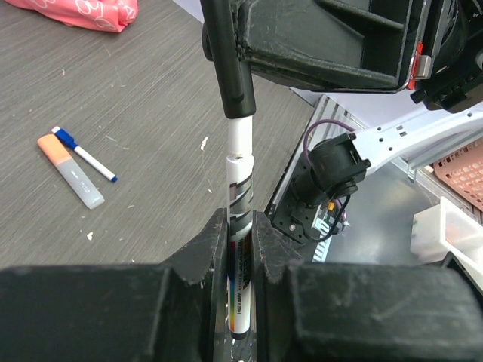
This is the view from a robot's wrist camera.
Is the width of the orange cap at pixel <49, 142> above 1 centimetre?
yes
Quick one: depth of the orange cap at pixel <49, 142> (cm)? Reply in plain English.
38.8 centimetres.
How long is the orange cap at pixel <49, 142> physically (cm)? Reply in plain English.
It's about 4.3 centimetres long.
